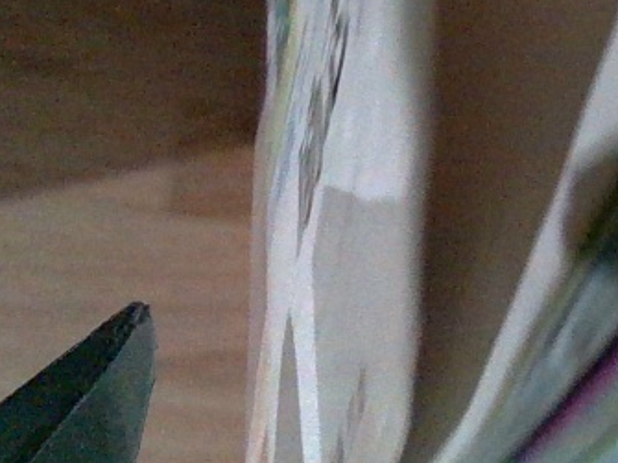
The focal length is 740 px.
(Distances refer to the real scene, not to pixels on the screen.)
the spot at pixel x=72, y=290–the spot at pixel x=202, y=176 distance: 8.9 centimetres
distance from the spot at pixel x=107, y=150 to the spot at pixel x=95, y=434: 30.1 centimetres
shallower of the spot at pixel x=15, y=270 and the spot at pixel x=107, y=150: the spot at pixel x=15, y=270
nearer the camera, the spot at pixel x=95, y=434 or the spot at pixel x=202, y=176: the spot at pixel x=95, y=434
